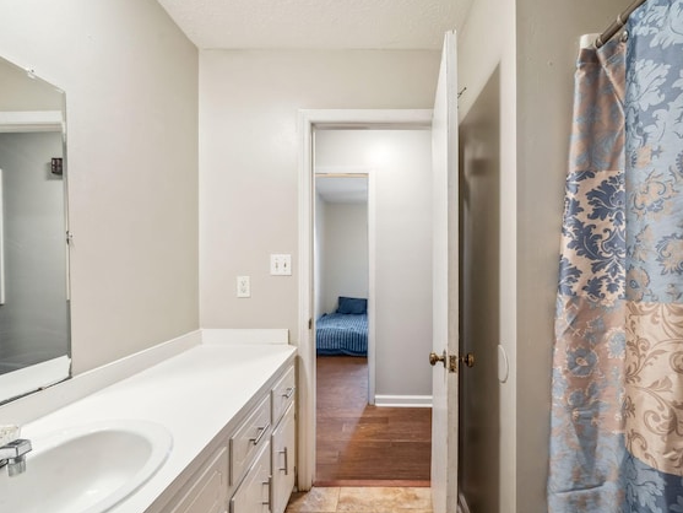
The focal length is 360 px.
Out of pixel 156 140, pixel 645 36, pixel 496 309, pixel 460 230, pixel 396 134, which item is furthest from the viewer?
pixel 396 134

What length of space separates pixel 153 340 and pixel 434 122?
5.30ft

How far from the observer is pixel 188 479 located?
0.79 metres

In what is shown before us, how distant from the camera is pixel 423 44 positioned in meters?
1.93

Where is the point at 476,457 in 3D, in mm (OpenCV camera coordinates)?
(591, 882, 1592)

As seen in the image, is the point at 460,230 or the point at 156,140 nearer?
the point at 156,140

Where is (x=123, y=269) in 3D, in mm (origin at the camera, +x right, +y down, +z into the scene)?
(-842, 49, 1352)

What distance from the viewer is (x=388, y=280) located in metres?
3.06

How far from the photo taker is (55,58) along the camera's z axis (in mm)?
1082

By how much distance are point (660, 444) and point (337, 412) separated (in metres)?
2.40

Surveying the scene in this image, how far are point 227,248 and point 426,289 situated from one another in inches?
68.6

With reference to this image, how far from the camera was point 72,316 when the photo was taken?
1.12 metres

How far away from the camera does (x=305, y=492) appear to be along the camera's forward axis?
1.94 m

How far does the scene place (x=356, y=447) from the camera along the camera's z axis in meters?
2.42

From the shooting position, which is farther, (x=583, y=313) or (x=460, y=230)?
(x=460, y=230)

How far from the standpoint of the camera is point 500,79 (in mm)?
1236

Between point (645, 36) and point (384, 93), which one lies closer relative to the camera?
point (645, 36)

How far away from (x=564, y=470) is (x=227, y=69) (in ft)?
7.42

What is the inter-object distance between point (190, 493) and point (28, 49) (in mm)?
1274

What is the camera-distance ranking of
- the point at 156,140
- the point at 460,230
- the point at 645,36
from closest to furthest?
the point at 645,36, the point at 156,140, the point at 460,230

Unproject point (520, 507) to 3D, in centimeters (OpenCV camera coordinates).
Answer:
(54, 77, 111)

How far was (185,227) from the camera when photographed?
71.9 inches

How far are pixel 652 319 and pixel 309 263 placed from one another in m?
1.44
